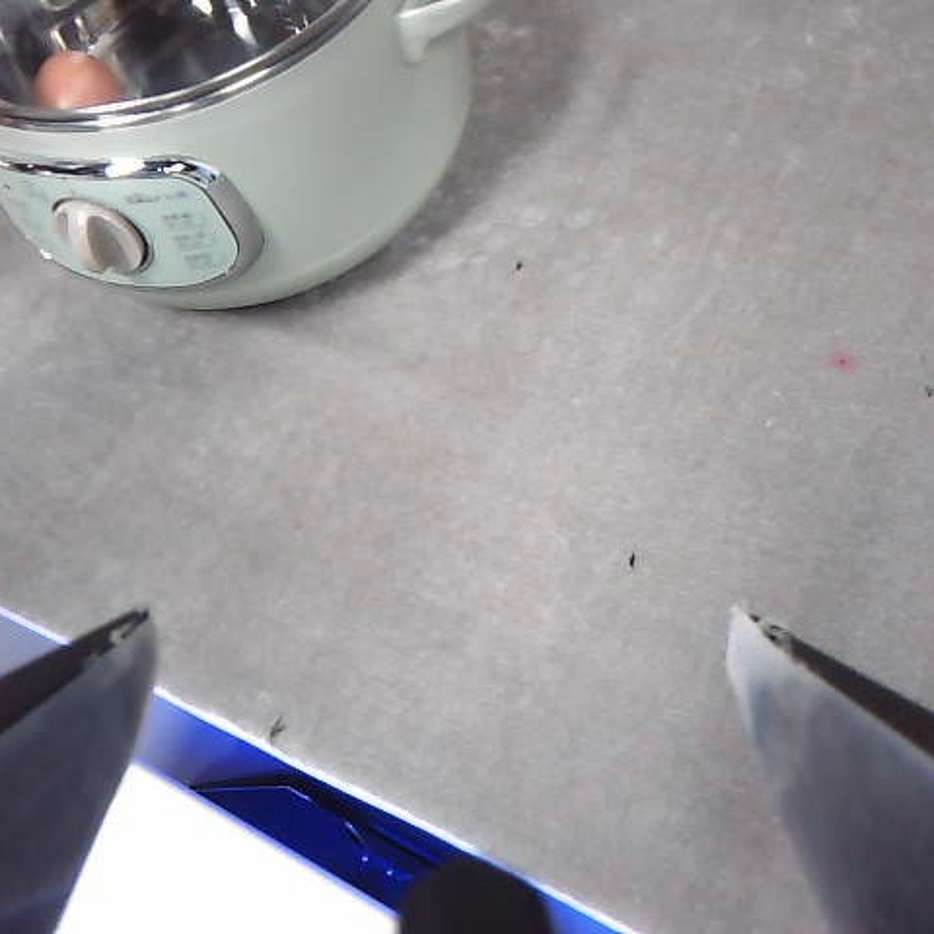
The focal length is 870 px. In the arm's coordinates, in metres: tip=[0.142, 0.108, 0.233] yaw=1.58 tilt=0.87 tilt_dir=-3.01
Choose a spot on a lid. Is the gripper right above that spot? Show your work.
Lid: at (176, 47)
Spot straight below the gripper: (537, 815)
Offset right in the picture ~ -0.174 m
Offset up in the picture ~ 0.365 m
Picture right, in the arm's axes = (cos(yaw), sin(yaw)) = (cos(1.58), sin(1.58)) = (-0.009, 1.000)
Picture up, in the arm's axes = (-sin(yaw), cos(yaw)) = (-1.000, -0.009)
Move = offset right * picture right + offset up * picture up = -0.174 * (-0.009, 1.000) + 0.365 * (-1.000, -0.009) = (-0.363, -0.177) m
New position = tip + move = (0.142, 0.108) + (-0.363, -0.177) = (-0.221, -0.069) m
Length of the move = sqrt((-0.363)**2 + (-0.177)**2) = 0.404 m
Lined up (within 0.02 m)? 0.404 >= 0.02, so no
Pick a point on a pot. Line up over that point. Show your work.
Pot: at (331, 158)
Spot straight below the gripper: (537, 815)
Offset right in the picture ~ -0.075 m
Offset up in the picture ~ 0.247 m
Picture right, in the arm's axes = (cos(yaw), sin(yaw)) = (cos(1.58), sin(1.58)) = (-0.009, 1.000)
Picture up, in the arm's axes = (-sin(yaw), cos(yaw)) = (-1.000, -0.009)
Move = offset right * picture right + offset up * picture up = -0.075 * (-0.009, 1.000) + 0.247 * (-1.000, -0.009) = (-0.246, -0.077) m
New position = tip + move = (0.142, 0.108) + (-0.246, -0.077) = (-0.104, 0.031) m
Length of the move = sqrt((-0.246)**2 + (-0.077)**2) = 0.258 m
Lined up to begin with (within 0.02 m)? 0.258 >= 0.02, so no
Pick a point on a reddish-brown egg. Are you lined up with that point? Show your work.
Reddish-brown egg: at (72, 80)
Spot straight below the gripper: (537, 815)
Offset right in the picture ~ -0.204 m
Offset up in the picture ~ 0.312 m
Picture right, in the arm's axes = (cos(yaw), sin(yaw)) = (cos(1.58), sin(1.58)) = (-0.009, 1.000)
Picture up, in the arm's axes = (-sin(yaw), cos(yaw)) = (-1.000, -0.009)
Move = offset right * picture right + offset up * picture up = -0.204 * (-0.009, 1.000) + 0.312 * (-1.000, -0.009) = (-0.310, -0.207) m
New position = tip + move = (0.142, 0.108) + (-0.310, -0.207) = (-0.168, -0.099) m
Length of the move = sqrt((-0.310)**2 + (-0.207)**2) = 0.373 m
Lined up (within 0.02 m)? 0.373 >= 0.02, so no
